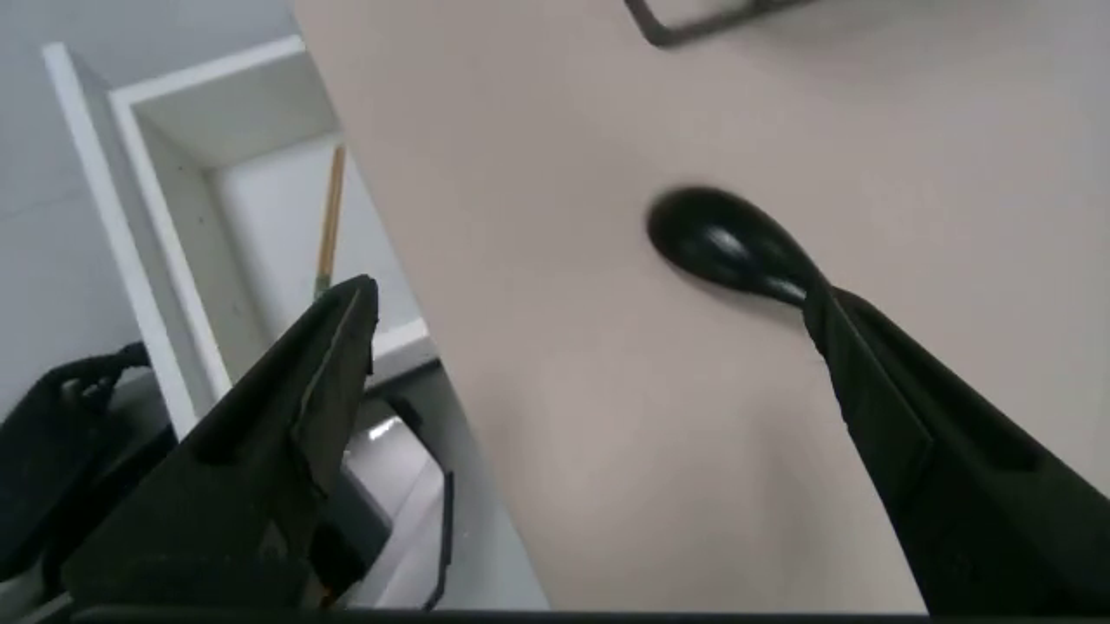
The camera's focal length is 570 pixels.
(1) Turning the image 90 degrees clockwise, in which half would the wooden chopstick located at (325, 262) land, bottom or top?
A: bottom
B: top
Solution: B: top
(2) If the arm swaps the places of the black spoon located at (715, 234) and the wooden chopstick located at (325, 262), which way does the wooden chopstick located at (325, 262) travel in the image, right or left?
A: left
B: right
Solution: B: right
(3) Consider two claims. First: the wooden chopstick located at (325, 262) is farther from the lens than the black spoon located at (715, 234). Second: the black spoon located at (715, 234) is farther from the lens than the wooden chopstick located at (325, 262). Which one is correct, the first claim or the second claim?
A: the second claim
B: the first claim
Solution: B: the first claim
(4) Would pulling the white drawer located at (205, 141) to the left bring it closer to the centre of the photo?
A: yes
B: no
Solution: B: no
